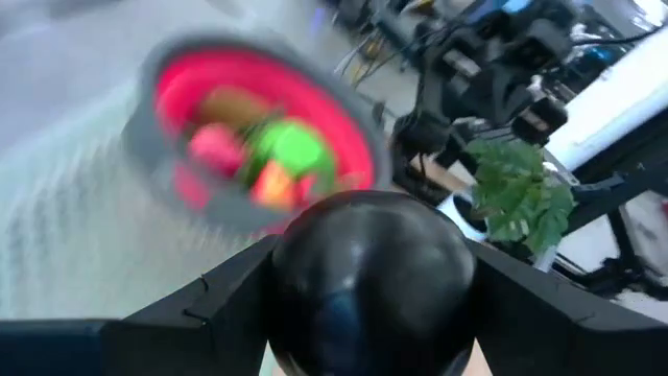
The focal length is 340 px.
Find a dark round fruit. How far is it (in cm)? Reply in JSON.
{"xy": [364, 274], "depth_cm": 7.4}
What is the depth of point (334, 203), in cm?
9.0
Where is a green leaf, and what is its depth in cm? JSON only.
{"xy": [522, 193], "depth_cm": 49.8}
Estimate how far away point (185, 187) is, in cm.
18.3
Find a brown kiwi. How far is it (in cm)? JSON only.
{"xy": [235, 104], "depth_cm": 27.3}
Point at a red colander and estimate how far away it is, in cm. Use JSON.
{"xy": [171, 89], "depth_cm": 25.1}
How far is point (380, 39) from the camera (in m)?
1.128
